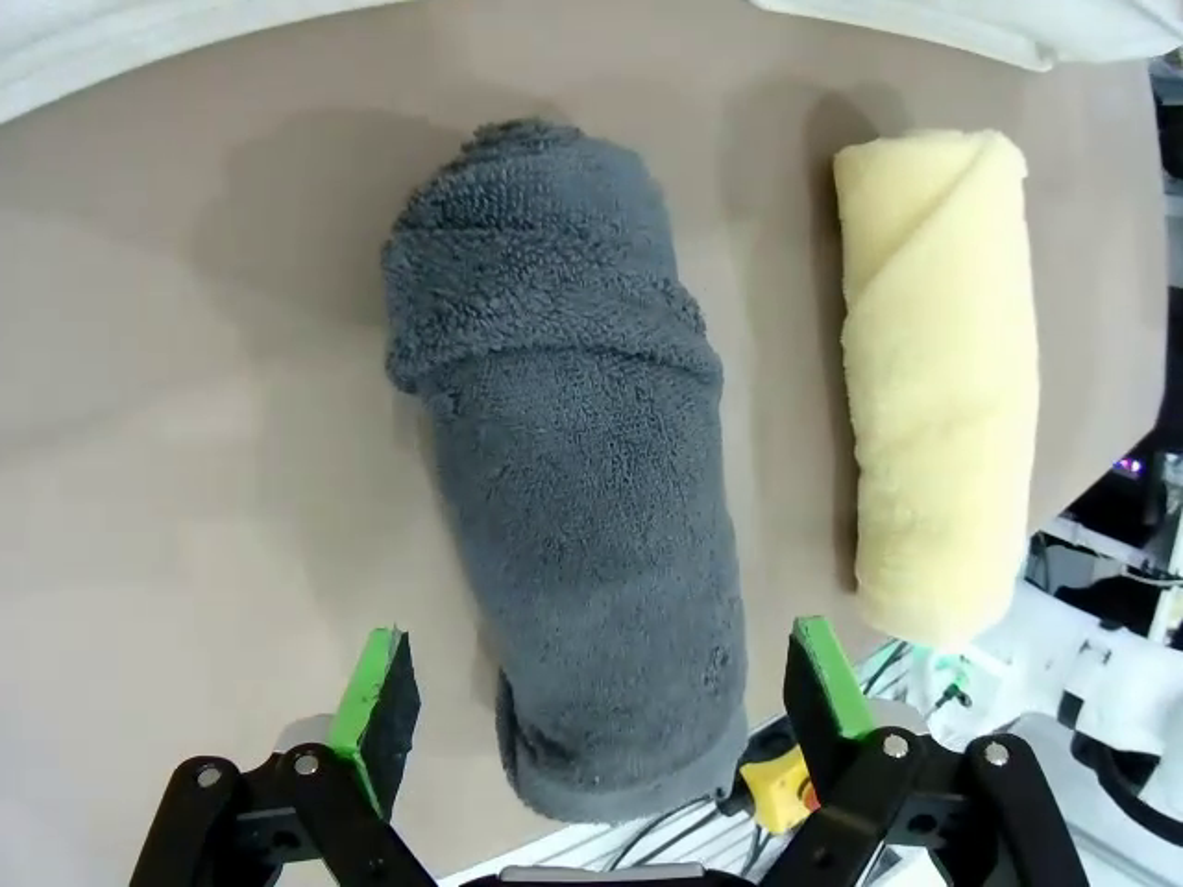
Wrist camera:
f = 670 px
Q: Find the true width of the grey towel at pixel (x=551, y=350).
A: Close to 2.7 inches.
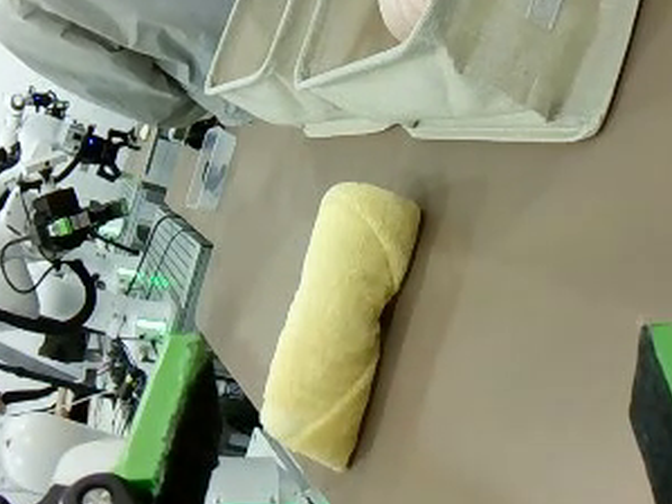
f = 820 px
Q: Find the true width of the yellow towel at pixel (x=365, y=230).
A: Close to 2.7 inches.
